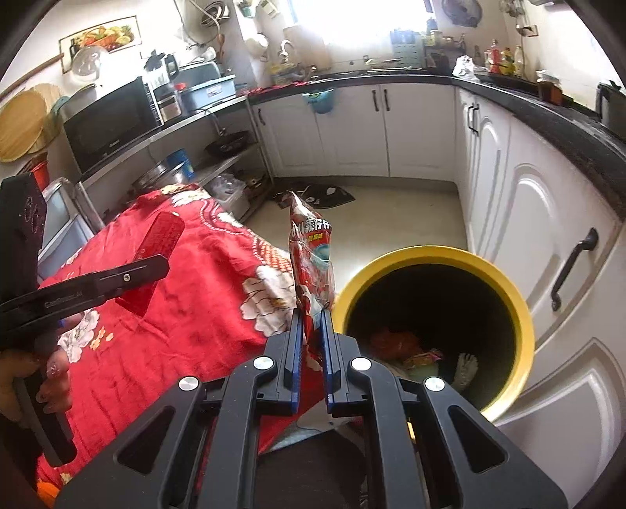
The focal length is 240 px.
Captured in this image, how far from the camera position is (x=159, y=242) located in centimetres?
16.7

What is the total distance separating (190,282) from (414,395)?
0.313 m

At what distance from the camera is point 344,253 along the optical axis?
113.8cm

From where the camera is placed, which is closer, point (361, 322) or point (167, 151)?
point (361, 322)

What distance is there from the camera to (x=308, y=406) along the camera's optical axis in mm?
236

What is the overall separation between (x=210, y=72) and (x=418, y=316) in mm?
1808

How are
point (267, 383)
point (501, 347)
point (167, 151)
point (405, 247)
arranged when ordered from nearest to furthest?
point (267, 383) < point (501, 347) < point (405, 247) < point (167, 151)

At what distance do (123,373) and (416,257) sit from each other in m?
0.442

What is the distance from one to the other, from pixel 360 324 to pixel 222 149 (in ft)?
4.613

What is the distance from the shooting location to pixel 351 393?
0.069m

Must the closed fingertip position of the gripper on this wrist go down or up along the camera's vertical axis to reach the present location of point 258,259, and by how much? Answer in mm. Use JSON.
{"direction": "up", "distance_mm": 34}

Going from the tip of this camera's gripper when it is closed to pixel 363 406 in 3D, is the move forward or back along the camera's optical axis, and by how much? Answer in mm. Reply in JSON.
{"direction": "back", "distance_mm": 63}

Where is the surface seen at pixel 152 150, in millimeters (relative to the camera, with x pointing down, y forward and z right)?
(-668, 1146, -989)

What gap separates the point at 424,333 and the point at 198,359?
0.380 m

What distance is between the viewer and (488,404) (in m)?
0.177

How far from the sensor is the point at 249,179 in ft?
4.910

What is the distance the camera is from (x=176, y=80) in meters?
1.006

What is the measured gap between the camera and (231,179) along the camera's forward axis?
1330 millimetres

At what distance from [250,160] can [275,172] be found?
0.215m

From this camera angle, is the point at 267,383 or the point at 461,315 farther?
the point at 461,315

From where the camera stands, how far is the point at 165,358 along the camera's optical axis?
0.717 ft

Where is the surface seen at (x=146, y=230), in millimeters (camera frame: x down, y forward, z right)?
(-63, 475, -396)

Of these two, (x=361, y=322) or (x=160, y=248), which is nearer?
(x=160, y=248)

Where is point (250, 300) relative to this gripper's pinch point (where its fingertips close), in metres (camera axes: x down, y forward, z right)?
(0.014, 0.140, -0.072)

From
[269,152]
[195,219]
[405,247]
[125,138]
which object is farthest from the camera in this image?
[269,152]

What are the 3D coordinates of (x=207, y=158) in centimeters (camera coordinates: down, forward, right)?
(-69.2, 147.6, -72.8)

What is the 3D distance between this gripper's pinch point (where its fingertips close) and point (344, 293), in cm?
18.6
